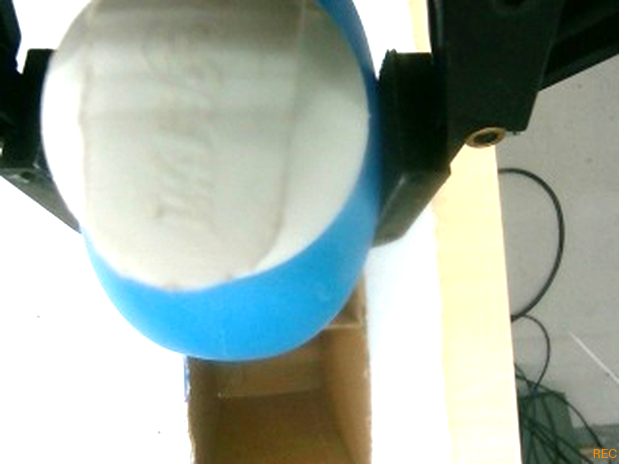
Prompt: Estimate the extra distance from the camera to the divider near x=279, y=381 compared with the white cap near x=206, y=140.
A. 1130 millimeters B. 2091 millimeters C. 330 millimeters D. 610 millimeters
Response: C

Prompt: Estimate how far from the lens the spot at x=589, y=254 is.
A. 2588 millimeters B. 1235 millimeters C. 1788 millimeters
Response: B

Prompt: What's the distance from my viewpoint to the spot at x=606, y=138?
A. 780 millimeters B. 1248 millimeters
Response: B

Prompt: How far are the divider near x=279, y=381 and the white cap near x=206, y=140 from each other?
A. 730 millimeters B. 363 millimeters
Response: B

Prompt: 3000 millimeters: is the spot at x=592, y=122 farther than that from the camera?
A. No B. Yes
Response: A

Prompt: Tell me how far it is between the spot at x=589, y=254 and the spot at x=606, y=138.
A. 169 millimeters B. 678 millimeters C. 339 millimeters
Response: C

